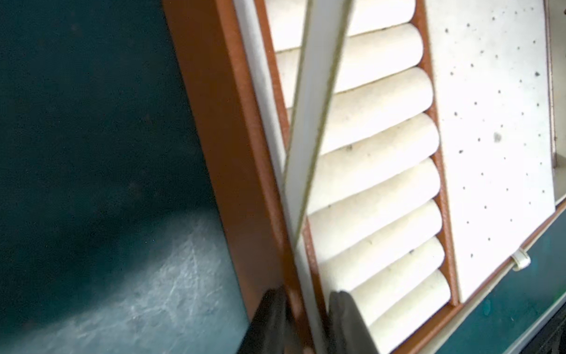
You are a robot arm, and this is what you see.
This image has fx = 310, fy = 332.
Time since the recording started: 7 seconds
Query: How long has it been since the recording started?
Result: It has been 7 seconds since the recording started.
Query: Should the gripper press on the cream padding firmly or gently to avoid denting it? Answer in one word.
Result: Gently
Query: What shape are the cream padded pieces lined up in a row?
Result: Long rounded rolls
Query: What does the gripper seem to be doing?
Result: Gripping the edge of a box
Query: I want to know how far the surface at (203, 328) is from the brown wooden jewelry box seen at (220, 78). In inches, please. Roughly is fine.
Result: 4 inches
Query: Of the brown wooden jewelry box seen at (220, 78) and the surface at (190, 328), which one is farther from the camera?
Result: the surface at (190, 328)
